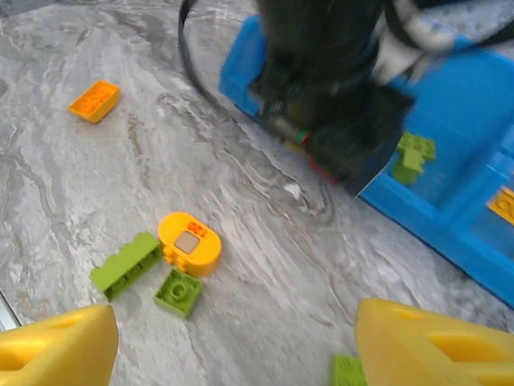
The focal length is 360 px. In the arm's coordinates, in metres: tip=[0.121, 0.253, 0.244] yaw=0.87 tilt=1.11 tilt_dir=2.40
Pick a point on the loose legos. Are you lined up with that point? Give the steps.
Loose legos: at (187, 242)
Spot straight below the gripper: below the image
Error right in the image ≈ -0.025 m
Error up in the image ≈ 0.129 m
Image right, in the arm's axes = (cos(yaw), sin(yaw)) = (cos(0.87), sin(0.87)) = (0.645, 0.764)
Image up, in the arm's axes = (-sin(yaw), cos(yaw)) = (-0.764, 0.645)
Move = error right × image right + error up × image up = -0.025 × (0.645, 0.764) + 0.129 × (-0.764, 0.645) = (-0.115, 0.064) m
Target = tip + move = (0.121, 0.253) + (-0.115, 0.064) = (0.006, 0.317) m
Distance to move = √((-0.115)² + 0.064²) = 0.132 m
Lined up (within 0.02 m)? 0.132 ≥ 0.02, so no
